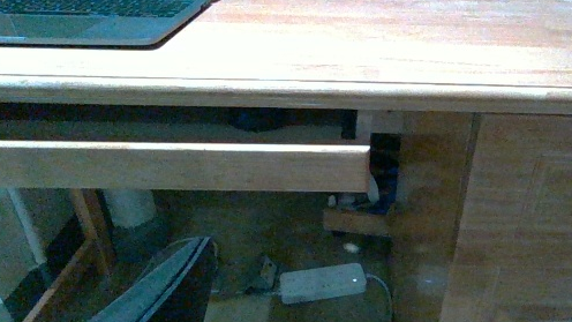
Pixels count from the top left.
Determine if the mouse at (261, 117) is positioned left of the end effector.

yes

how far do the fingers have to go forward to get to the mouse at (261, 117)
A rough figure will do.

11 inches

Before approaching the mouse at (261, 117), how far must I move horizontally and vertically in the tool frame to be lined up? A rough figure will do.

left 3 inches, then down 4 inches

